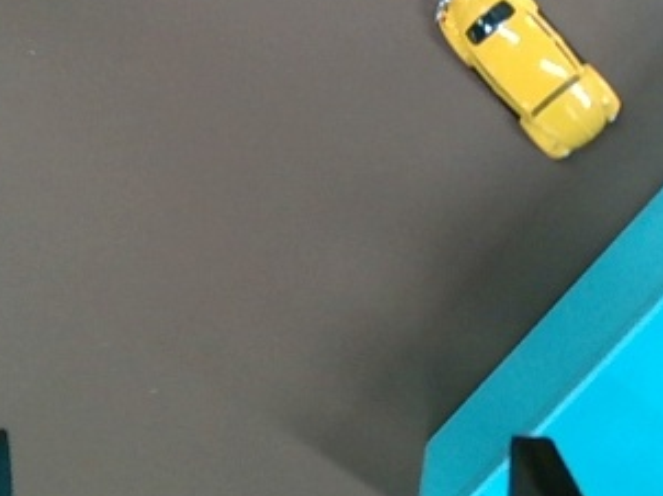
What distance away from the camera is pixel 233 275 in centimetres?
50.7

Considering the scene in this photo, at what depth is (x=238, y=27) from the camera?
45.2 centimetres

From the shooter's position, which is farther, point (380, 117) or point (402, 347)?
point (402, 347)

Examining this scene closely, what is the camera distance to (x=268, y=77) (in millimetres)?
461

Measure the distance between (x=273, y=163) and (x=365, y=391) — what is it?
0.152 m

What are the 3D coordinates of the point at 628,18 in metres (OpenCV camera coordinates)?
(0.156, -0.121, 0.436)

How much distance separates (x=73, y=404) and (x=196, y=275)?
0.404 ft

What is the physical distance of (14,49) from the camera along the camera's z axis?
0.465m

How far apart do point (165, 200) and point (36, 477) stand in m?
0.215

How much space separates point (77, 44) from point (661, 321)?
366mm

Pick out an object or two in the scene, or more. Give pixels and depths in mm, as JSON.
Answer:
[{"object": "car", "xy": [532, 64], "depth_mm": 418}]

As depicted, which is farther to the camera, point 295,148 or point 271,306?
point 271,306

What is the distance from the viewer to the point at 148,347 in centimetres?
52.9

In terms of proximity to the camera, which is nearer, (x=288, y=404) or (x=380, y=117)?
(x=380, y=117)

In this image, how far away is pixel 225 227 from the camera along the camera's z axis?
0.496 metres

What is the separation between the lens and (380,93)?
0.461m

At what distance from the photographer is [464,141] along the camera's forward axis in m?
0.468

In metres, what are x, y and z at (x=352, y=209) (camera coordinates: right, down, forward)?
(0.012, -0.023, 0.486)
